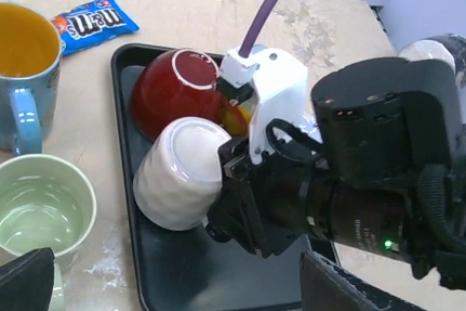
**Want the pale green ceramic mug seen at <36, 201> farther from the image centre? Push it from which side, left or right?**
Right

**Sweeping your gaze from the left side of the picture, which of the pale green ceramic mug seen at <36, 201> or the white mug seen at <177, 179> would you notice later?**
The white mug

